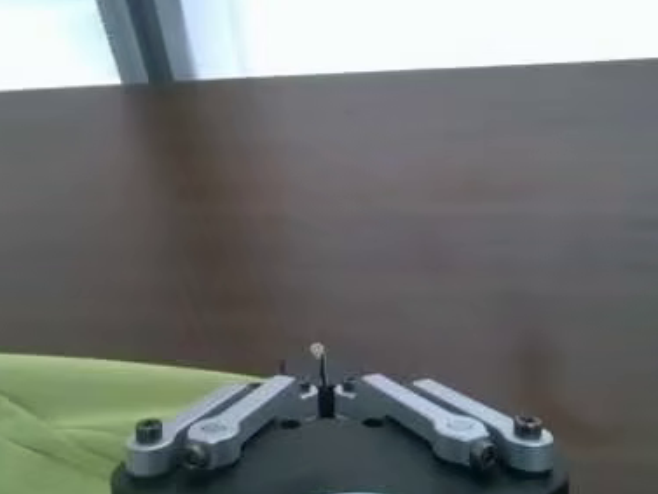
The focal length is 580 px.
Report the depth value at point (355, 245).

Approximately 0.330 m

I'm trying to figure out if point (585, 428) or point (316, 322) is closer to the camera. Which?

Point (585, 428)

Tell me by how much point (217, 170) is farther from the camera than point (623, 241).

Approximately 0.088 m

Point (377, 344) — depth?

Approximately 0.276 m

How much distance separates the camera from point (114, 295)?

Approximately 0.315 m

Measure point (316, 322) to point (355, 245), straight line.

Approximately 0.060 m

